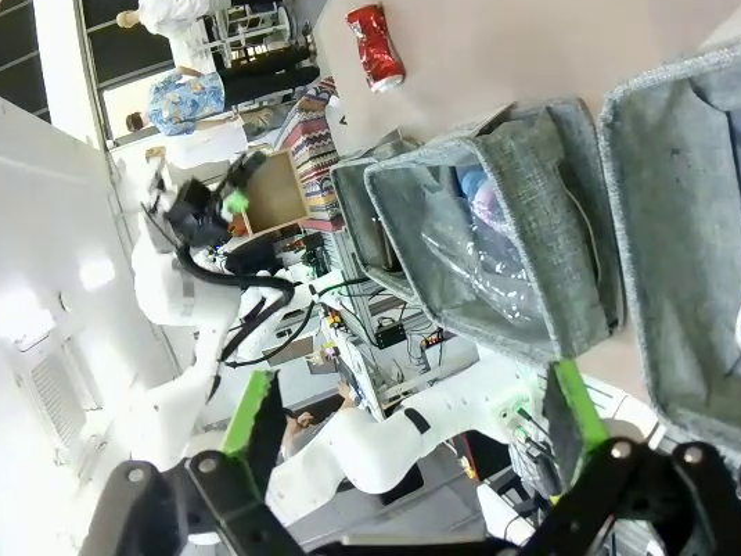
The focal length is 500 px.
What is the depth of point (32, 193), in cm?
291.4
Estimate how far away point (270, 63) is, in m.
3.80
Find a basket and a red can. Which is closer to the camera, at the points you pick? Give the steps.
Basket: pixel (682, 182), depth ≈ 29.5 cm
Red can: pixel (374, 47), depth ≈ 67.6 cm
Comparison: 29.5 < 67.6
Closer to the camera: basket
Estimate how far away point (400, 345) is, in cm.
254.2
